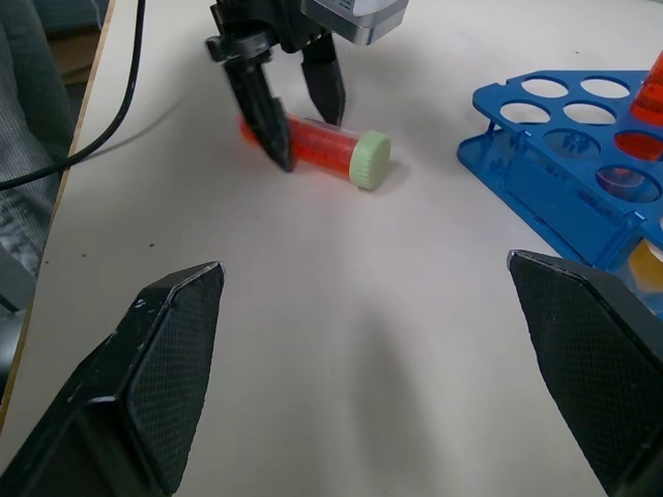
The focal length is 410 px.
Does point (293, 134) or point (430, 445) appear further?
point (293, 134)

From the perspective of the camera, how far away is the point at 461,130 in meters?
0.293

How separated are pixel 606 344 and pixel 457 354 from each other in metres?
0.121

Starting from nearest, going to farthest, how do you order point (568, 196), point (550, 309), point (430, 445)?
point (550, 309), point (430, 445), point (568, 196)

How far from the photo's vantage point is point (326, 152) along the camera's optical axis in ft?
0.820

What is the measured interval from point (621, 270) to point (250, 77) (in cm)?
22.1

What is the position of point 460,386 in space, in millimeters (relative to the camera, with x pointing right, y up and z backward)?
(56, -59, -172)

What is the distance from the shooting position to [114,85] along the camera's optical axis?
1.094 ft

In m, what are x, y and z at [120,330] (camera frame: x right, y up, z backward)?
(-0.033, -0.013, -0.064)

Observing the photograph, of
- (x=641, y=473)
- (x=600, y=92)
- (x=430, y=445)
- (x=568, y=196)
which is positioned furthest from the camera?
(x=600, y=92)

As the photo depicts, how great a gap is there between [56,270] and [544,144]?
0.883 feet

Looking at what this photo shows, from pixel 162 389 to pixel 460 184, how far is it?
233mm

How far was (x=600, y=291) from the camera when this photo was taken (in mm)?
70

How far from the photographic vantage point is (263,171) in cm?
26.5

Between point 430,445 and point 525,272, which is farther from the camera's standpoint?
point 430,445

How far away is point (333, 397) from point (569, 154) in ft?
0.565

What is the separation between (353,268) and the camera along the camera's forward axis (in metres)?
0.216

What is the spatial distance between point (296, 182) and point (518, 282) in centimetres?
18.0

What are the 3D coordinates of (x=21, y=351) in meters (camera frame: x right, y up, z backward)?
(-0.141, -0.048, -0.186)

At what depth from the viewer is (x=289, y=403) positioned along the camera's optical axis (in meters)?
0.169

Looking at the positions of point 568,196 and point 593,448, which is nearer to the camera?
point 593,448

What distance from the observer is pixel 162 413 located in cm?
6.4

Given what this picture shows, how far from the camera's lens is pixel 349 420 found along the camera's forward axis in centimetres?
16.4
